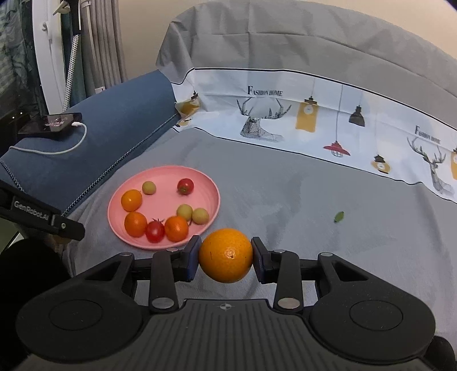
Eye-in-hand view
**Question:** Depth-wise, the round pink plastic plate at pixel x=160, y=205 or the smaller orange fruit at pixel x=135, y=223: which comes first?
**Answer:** The smaller orange fruit is nearer.

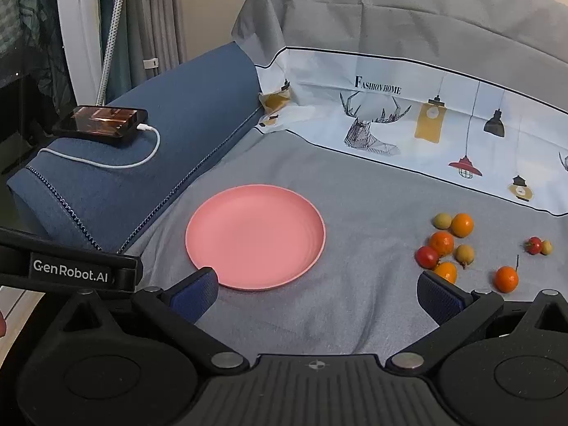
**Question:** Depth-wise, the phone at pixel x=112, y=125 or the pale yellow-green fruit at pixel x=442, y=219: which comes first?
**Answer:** The phone is nearer.

